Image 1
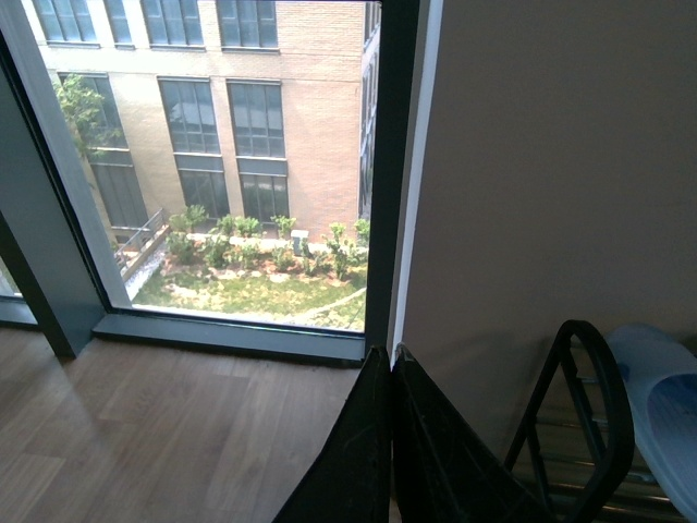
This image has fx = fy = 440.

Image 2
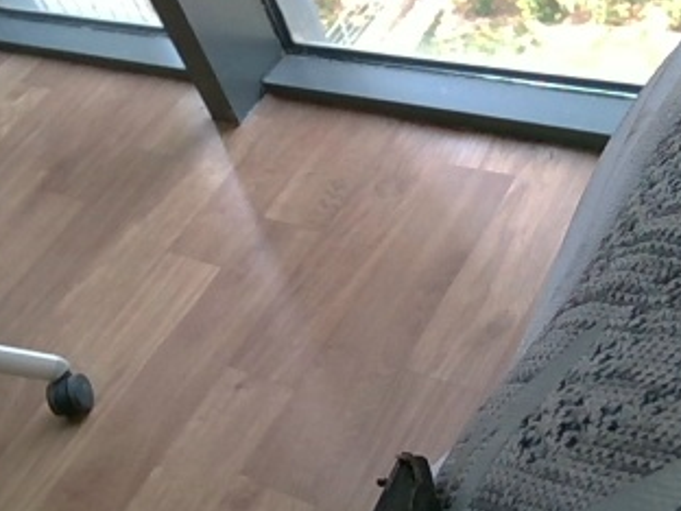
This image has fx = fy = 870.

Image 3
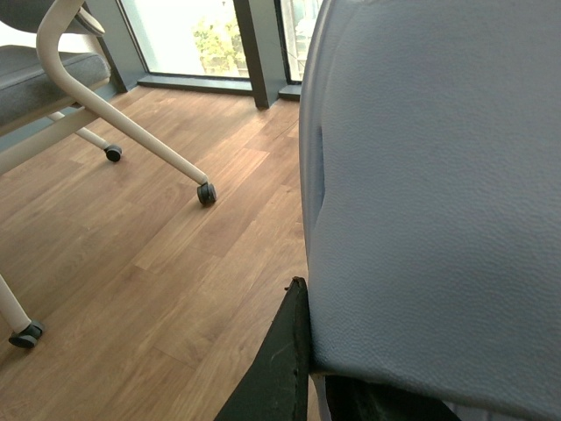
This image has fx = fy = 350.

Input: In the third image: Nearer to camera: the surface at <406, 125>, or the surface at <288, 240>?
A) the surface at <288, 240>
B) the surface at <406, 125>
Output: B) the surface at <406, 125>
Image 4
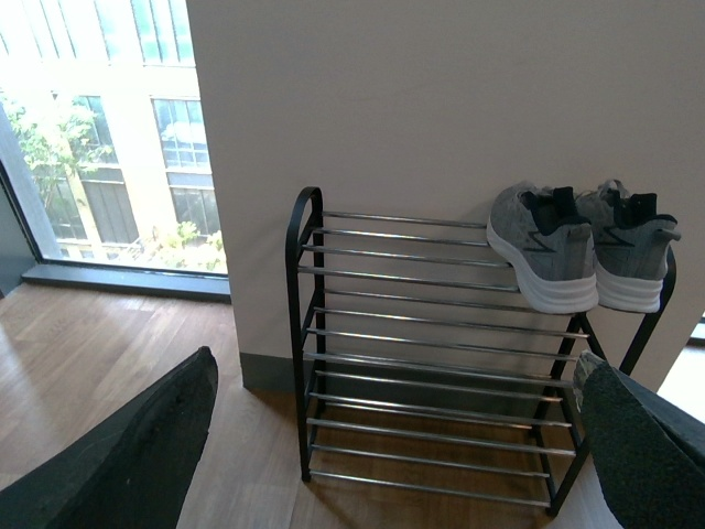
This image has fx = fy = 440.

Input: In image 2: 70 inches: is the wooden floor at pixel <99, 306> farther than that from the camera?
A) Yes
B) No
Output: B) No
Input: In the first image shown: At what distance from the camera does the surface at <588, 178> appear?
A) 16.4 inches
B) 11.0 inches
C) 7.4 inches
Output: A) 16.4 inches
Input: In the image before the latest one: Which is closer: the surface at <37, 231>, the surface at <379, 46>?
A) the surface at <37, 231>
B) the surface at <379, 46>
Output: B) the surface at <379, 46>
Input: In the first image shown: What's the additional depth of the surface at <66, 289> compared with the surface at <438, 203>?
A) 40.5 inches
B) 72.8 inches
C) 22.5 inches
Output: C) 22.5 inches
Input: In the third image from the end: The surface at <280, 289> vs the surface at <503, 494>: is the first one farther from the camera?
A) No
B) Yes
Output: B) Yes
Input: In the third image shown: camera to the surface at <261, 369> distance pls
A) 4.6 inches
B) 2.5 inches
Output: B) 2.5 inches
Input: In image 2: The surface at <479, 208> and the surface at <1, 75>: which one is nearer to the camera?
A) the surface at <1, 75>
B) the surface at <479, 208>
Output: B) the surface at <479, 208>
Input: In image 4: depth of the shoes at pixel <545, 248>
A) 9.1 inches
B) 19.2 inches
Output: B) 19.2 inches
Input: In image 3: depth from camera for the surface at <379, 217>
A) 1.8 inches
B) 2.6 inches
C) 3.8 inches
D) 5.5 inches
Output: B) 2.6 inches
